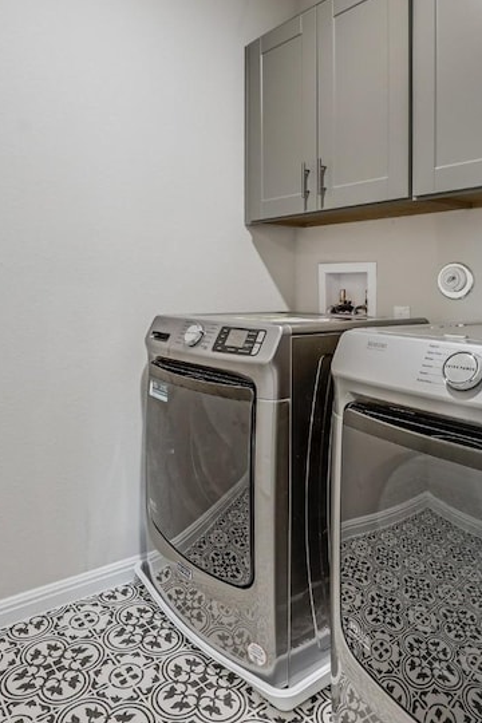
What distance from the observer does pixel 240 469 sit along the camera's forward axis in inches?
63.9

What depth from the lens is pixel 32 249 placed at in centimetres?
179

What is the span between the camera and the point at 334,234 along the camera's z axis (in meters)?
2.36

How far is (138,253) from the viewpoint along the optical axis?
204cm

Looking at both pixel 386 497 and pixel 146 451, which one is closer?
pixel 386 497

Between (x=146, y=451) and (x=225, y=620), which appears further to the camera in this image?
(x=146, y=451)

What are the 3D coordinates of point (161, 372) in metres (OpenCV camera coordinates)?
(-0.28, 0.03, 1.93)

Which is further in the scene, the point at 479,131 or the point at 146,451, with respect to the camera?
the point at 146,451

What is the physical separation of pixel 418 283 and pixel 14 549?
169cm

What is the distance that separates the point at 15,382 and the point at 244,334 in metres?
0.82

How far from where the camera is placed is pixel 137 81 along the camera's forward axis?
1918 millimetres

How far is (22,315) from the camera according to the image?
181cm

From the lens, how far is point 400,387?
114 centimetres

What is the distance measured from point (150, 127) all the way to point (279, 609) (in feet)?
5.46

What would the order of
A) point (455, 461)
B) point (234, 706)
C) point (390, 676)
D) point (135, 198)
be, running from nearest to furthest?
point (455, 461)
point (390, 676)
point (234, 706)
point (135, 198)

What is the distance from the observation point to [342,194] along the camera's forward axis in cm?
188

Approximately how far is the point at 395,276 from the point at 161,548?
1.30 metres

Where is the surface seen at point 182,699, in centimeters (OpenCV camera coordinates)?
(-16, 88, 164)

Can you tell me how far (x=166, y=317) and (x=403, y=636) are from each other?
1.17m

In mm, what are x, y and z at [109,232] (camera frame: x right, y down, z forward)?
(-493, -487, 1952)

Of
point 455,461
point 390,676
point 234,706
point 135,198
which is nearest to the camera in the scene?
point 455,461

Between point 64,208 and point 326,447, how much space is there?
118cm

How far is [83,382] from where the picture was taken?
1.99 meters
